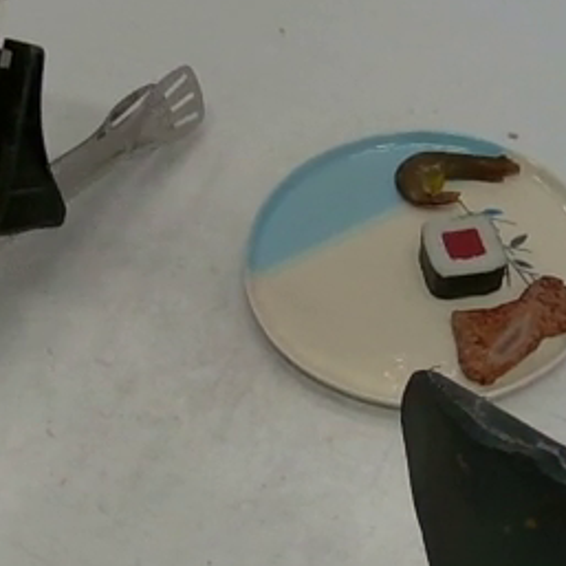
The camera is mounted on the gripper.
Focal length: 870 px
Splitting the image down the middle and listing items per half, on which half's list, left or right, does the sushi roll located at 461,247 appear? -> Right.
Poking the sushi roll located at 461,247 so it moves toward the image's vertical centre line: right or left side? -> Right.
